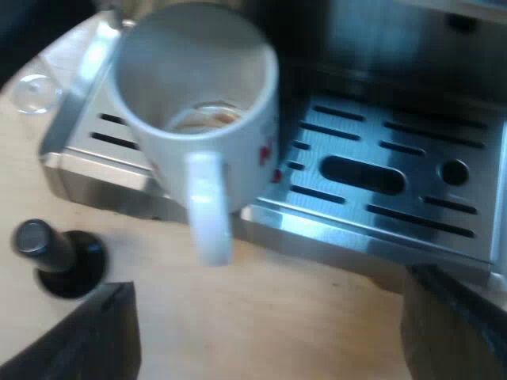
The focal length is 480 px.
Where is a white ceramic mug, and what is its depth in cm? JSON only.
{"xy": [196, 59], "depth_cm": 27.7}
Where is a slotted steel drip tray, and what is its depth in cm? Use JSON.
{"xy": [397, 185], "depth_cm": 31.4}
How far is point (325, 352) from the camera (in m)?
0.326
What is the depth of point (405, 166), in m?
0.316
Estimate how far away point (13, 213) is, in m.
0.371
